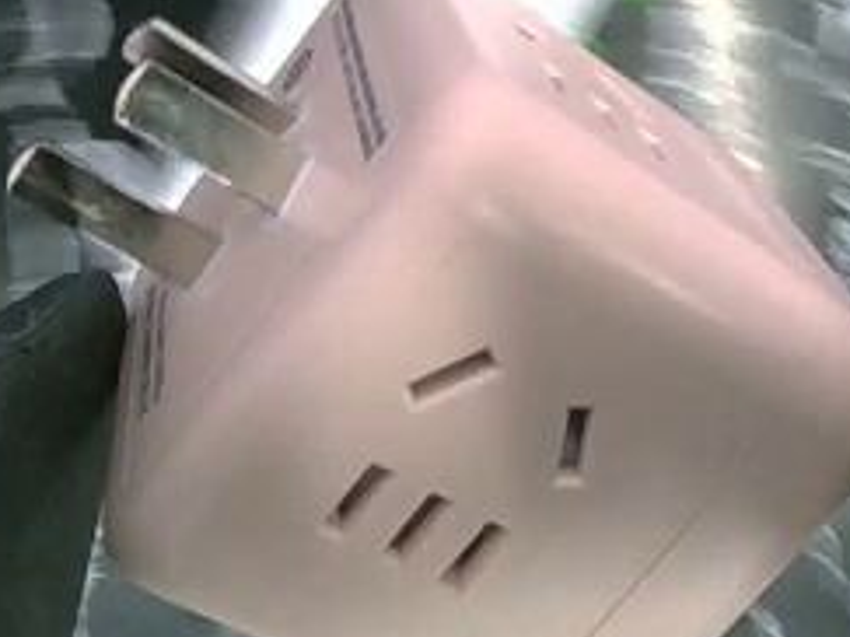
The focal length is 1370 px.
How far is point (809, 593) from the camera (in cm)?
36.3
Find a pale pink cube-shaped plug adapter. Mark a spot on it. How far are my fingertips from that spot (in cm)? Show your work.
Where the fingertips would meet: at (498, 323), depth ≈ 14.9 cm
Pale pink cube-shaped plug adapter: at (498, 386), depth ≈ 11.5 cm
Forward = object depth - fingertip depth = 11.5 - 14.9 = -3.4 cm
Right of the fingertips ≈ 0.0 cm
Down from the fingertips ≈ 0.1 cm
Straight-line distance = √(forward² + right² + down²) = √((-3.4)² + 0.0² + 0.1²) = 3.4 cm
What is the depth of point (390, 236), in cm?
10.8
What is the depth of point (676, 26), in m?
0.327
